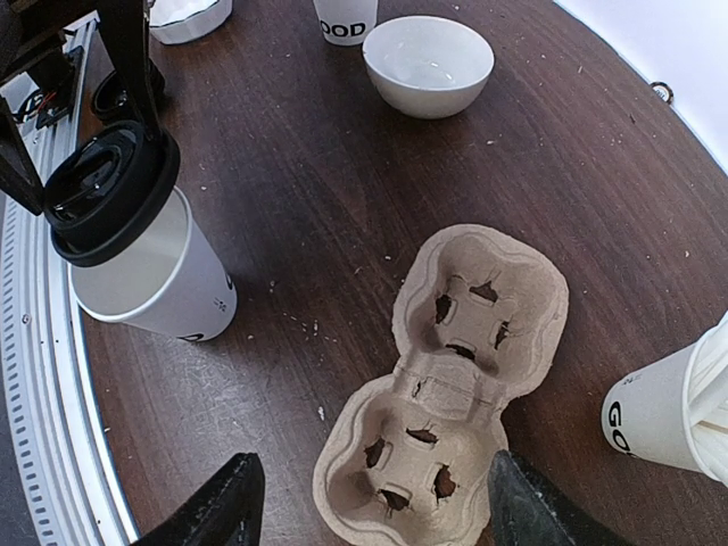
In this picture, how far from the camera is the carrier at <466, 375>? 21.7cm
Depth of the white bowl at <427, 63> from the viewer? 34.8cm
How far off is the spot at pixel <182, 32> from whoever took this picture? 40.4cm
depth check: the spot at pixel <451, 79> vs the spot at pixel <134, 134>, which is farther the spot at pixel <451, 79>
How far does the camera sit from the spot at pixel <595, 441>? 23.4cm
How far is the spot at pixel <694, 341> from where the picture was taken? 25.5cm
